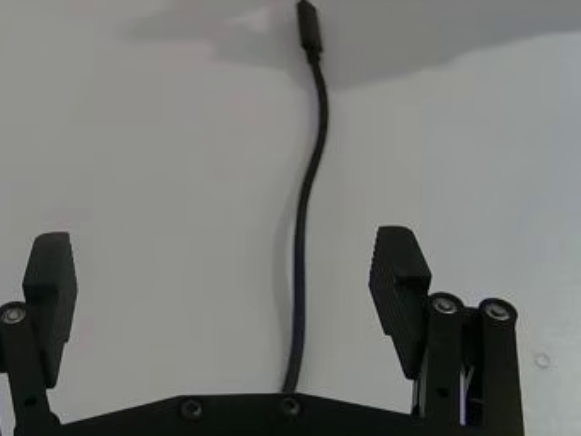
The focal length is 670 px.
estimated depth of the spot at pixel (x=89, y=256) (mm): 286
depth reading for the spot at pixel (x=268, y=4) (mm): 364
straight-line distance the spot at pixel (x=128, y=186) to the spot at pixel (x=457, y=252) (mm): 147
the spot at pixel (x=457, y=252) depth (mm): 279
